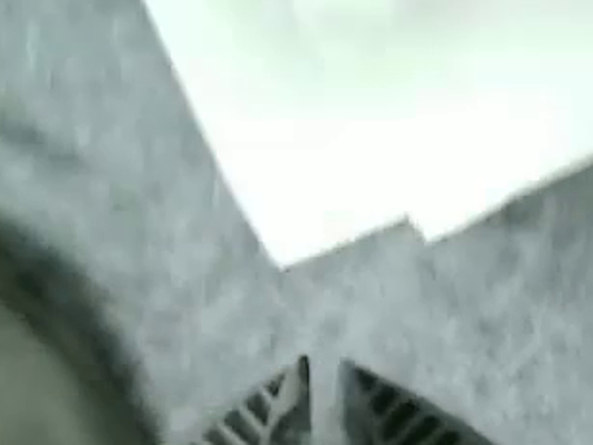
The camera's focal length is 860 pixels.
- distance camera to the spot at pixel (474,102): 17.1 cm.
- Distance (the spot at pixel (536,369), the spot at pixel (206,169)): 8.6 cm.
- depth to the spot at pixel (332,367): 19.6 cm.
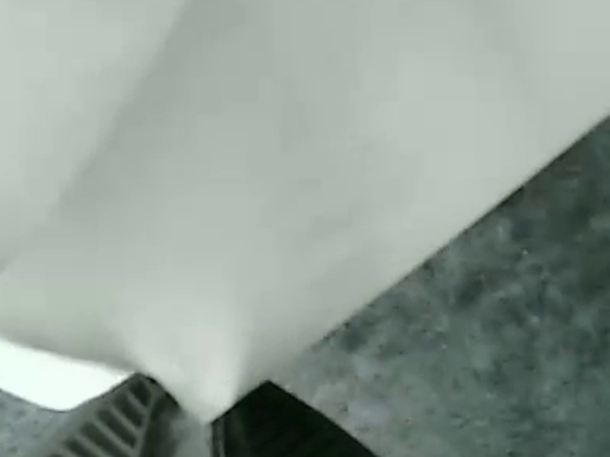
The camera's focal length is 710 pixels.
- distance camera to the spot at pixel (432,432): 18.2 cm.
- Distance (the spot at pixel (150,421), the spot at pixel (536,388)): 10.6 cm.
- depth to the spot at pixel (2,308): 13.9 cm.
